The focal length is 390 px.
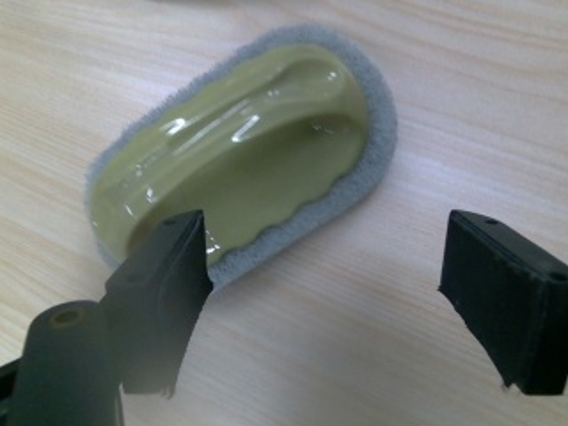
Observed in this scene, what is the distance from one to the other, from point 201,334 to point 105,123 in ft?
0.38

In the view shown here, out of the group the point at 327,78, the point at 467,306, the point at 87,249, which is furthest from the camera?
the point at 87,249

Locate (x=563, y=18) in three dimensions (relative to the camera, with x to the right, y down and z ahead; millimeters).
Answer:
(117, -81, 158)

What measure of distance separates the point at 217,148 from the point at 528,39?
13.8cm

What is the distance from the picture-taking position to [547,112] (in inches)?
6.19

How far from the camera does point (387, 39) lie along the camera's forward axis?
0.563 ft

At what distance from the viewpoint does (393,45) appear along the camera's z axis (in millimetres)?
171

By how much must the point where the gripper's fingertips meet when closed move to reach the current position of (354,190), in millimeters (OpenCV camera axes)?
(18, -16, 48)

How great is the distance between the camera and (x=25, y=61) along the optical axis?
207 mm

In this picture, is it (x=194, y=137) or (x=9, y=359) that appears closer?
(x=194, y=137)

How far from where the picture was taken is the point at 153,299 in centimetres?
6.9

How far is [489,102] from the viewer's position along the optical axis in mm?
162

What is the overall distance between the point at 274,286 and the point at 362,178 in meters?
0.06

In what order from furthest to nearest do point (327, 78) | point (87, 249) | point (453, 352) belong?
point (87, 249)
point (453, 352)
point (327, 78)

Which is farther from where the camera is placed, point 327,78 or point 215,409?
point 215,409

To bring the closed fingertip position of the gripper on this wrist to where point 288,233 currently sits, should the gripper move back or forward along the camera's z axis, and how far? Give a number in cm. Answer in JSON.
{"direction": "forward", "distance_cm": 4.5}

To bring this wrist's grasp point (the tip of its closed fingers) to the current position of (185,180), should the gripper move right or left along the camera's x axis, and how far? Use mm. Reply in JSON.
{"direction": "left", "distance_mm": 48}

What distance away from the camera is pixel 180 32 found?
0.625 ft

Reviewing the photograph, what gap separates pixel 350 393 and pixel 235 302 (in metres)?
0.06

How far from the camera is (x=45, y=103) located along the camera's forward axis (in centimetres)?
20.2

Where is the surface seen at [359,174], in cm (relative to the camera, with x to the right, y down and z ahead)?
(3.1, -1.6, 15.9)

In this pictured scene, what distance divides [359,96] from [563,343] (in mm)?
104

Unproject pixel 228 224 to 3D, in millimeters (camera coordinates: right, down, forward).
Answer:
(-22, 5, 153)

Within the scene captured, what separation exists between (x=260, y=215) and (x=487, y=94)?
0.359ft

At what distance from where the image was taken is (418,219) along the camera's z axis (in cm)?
16.5

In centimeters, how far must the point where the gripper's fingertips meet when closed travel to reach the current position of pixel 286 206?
4.2

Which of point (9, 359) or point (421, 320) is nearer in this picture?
point (421, 320)
